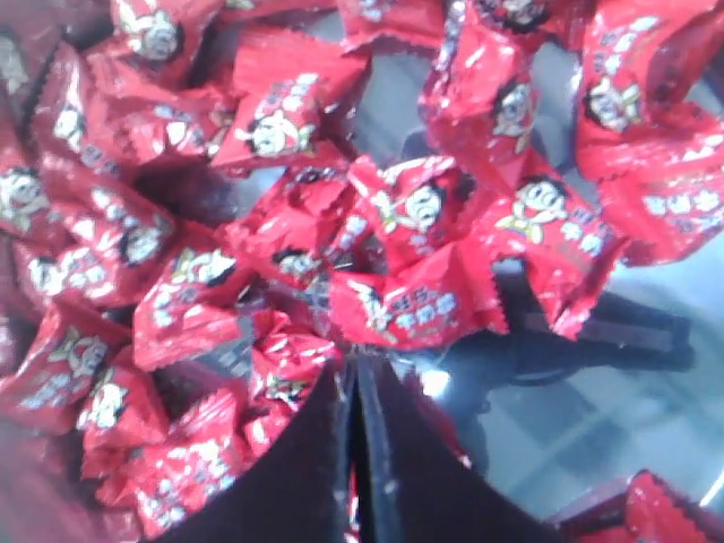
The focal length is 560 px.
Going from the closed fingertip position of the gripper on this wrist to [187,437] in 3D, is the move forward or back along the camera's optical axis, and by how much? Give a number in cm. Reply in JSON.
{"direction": "forward", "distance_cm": 3.1}

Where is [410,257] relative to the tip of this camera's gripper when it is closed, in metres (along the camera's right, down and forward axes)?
(0.012, -0.030, 0.007)

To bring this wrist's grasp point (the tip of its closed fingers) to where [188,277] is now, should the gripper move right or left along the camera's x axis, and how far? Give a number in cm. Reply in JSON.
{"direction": "left", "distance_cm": 4.1}

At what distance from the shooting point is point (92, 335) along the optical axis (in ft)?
0.482

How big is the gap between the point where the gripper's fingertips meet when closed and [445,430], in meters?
0.037

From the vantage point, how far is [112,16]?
0.134m

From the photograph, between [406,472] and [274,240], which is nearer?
[406,472]

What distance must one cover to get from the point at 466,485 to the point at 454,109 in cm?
7.0

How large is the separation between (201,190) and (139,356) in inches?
1.82

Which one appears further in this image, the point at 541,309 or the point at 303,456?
the point at 541,309

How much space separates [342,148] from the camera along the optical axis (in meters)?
0.134

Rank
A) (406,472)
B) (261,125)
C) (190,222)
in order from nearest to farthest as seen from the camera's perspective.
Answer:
(406,472) → (261,125) → (190,222)

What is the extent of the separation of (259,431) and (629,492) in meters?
0.091

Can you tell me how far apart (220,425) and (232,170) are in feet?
0.224

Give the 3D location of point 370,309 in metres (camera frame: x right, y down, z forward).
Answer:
(0.002, 0.013, 0.122)

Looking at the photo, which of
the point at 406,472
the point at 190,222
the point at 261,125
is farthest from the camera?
the point at 190,222

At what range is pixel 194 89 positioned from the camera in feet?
0.443

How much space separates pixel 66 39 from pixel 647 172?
0.137 metres

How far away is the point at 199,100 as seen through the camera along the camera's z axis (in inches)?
5.15

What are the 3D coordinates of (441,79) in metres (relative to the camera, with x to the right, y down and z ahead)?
(0.017, -0.036, 0.120)

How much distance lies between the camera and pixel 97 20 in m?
0.136

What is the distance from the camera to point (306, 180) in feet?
0.458

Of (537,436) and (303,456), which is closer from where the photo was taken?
(303,456)

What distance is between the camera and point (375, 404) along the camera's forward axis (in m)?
0.094

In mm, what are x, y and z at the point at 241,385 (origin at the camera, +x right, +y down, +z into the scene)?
(-34, 39, 159)

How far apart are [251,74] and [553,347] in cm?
9.7

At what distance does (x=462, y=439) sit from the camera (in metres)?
0.148
